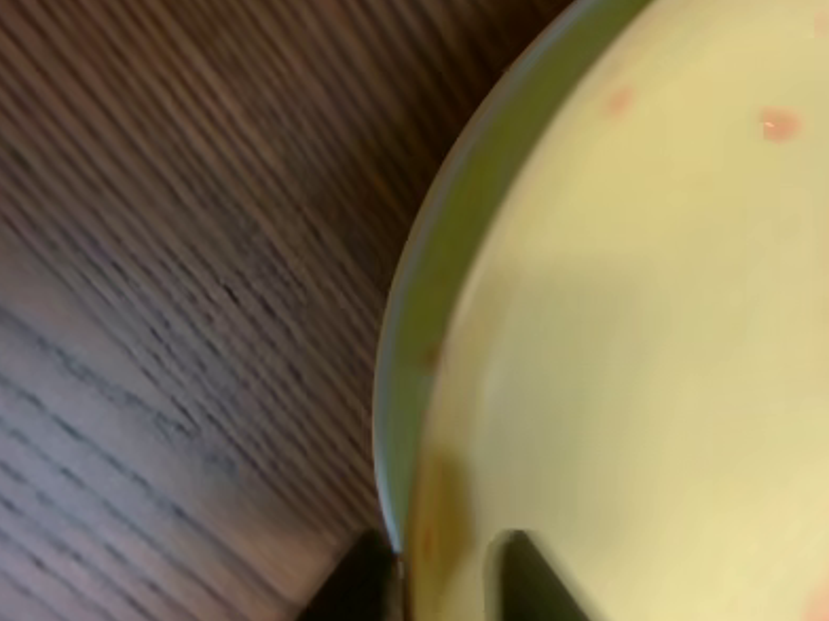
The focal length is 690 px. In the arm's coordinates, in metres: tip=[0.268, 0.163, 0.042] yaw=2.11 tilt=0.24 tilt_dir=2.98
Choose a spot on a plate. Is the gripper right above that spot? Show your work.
Plate: at (781, 317)
Going straight down, the gripper lands at: (404, 412)
Error right in the picture ≈ 0.076 m
Error up in the picture ≈ 0.021 m
Picture right, in the arm's axes = (cos(yaw), sin(yaw)) = (cos(2.11), sin(2.11)) = (-0.513, 0.858)
Picture up, in the arm's axes = (-sin(yaw), cos(yaw)) = (-0.858, -0.513)
Move = error right × picture right + error up × picture up = 0.076 × (-0.513, 0.858) + 0.021 × (-0.858, -0.513) = (-0.057, 0.054) m
Goal = tip + move = (0.268, 0.163) + (-0.057, 0.054) = (0.211, 0.217) m
Length of the move = √((-0.057)² + 0.054²) = 0.079 m
Lined up (within 0.02 m)? 0.079 ≥ 0.02, so no
